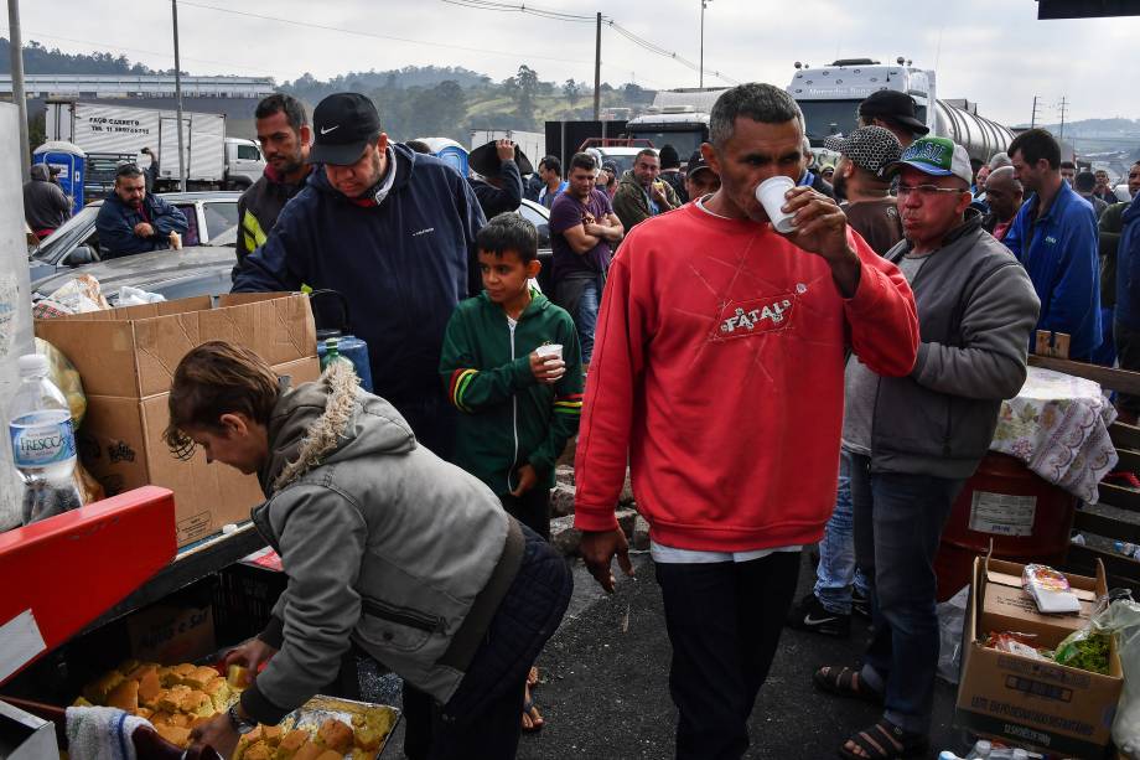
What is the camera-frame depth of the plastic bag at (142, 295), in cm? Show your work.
Opposite edges: (113, 302), (165, 298)
Physical span across the line of sight ~ 19.8 cm
Apparent span = sqrt((165 - 113)**2 + (302 - 298)**2) = 52 px
Focal length ~ 900 px
Depth = focal length * physical span / apparent span = 900 * 19.8 / 52 = 342.7 cm
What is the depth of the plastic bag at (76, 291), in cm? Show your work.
Opposite edges: (49, 297), (106, 297)
Physical span across the line of sight ~ 19.9 cm
Apparent span = 106 - 49 = 57 px
Depth = focal length * physical span / apparent span = 900 * 19.9 / 57 = 314.2 cm
